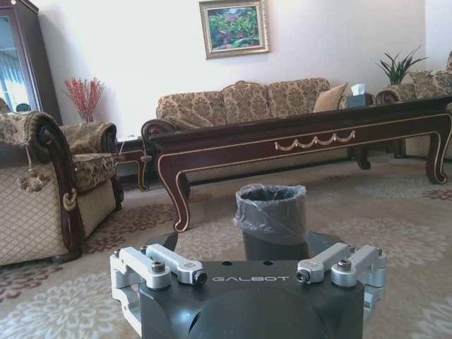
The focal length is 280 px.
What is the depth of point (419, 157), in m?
2.452
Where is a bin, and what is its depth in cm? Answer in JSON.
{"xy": [271, 220], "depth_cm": 83.2}
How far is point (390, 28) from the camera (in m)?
3.627
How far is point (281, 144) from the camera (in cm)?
144.9
